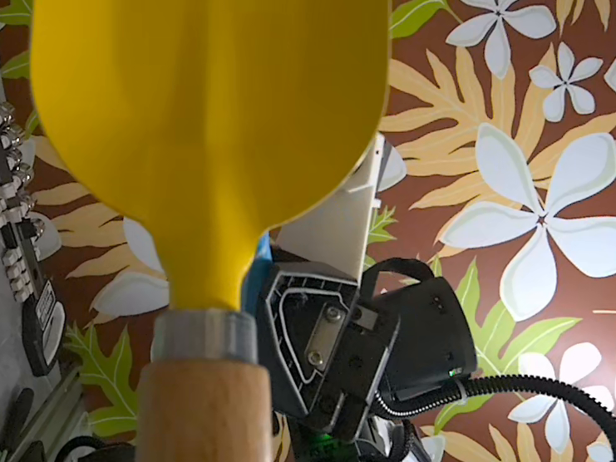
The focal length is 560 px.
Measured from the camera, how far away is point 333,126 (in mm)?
108

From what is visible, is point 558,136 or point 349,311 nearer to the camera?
point 349,311

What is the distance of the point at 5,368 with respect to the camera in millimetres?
540

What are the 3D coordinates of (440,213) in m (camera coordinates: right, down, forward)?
(0.177, -0.025, 0.842)

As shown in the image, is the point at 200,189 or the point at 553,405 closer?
the point at 200,189

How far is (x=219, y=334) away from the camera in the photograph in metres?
0.088

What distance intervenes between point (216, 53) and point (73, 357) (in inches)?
30.41

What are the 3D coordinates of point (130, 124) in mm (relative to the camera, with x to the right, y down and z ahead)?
(-34, -19, 102)

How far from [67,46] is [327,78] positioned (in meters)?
0.049

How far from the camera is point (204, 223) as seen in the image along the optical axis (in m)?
0.099

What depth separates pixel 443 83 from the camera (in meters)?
0.828

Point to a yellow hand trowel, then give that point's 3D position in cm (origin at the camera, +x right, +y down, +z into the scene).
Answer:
[212,3], at (-1.9, -4.1, 10.5)

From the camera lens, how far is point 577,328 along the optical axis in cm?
88.8

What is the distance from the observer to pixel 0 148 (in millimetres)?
581

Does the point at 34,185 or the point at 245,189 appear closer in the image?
the point at 245,189

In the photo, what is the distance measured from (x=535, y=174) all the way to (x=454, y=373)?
58.4cm

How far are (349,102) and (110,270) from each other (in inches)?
29.12

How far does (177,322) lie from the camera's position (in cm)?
8.7
